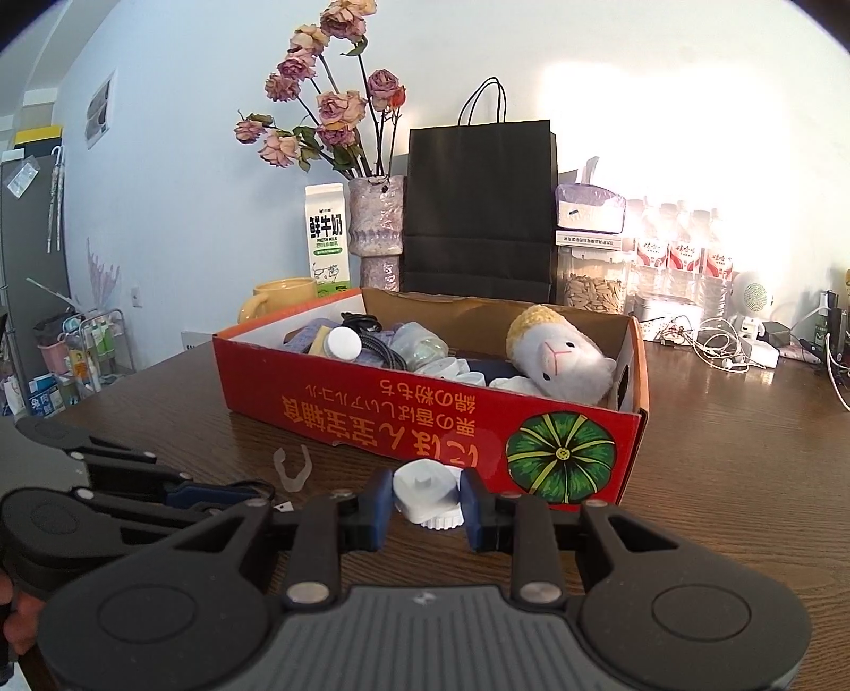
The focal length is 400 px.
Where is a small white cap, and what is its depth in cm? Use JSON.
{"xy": [343, 344], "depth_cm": 30.3}
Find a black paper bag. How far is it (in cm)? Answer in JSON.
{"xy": [479, 207], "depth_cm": 58.4}
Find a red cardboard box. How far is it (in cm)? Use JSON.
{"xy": [402, 416], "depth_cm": 23.1}
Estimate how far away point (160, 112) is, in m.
0.93
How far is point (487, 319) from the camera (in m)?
0.42
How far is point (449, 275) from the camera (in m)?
0.64
